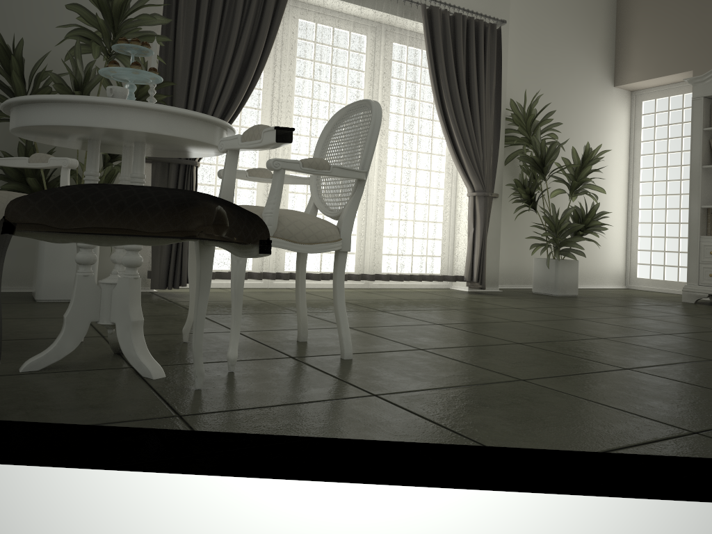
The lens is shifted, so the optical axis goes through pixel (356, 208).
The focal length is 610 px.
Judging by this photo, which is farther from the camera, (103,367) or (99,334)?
(99,334)

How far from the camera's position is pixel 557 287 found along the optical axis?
5.96 metres

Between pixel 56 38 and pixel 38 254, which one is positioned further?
pixel 56 38

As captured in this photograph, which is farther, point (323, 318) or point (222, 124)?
point (323, 318)

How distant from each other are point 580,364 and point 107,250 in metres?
3.23

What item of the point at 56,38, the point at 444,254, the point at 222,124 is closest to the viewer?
the point at 222,124

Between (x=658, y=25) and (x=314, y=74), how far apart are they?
179 inches

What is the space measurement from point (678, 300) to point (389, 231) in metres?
3.19

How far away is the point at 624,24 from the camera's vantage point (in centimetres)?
757

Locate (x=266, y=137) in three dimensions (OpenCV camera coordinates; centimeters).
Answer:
(-22, -18, 154)

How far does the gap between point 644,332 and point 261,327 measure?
2.22 m

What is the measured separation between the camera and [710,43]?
6.64 metres

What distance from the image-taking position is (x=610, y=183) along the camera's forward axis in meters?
7.59

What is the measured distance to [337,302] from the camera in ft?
7.77

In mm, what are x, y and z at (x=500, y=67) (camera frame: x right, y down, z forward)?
(1403, -1373, 5970)

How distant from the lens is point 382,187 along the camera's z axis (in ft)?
18.0

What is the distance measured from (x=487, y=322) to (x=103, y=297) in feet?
7.66

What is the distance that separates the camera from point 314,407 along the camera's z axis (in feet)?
5.52

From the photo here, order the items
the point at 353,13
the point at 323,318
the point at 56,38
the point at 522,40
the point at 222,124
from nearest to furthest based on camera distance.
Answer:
1. the point at 222,124
2. the point at 323,318
3. the point at 56,38
4. the point at 353,13
5. the point at 522,40

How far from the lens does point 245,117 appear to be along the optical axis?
482 centimetres

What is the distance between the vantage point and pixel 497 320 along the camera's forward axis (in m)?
3.79

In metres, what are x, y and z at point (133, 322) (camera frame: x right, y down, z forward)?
(-0.71, 0.37, 1.97)

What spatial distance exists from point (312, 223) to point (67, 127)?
89 centimetres
